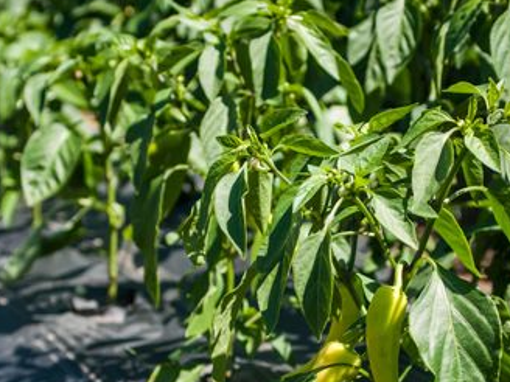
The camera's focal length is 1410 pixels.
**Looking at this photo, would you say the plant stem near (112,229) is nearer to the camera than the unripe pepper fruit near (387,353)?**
no

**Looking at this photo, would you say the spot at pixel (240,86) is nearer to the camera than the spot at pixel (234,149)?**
no

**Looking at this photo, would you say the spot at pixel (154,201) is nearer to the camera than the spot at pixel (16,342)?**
yes

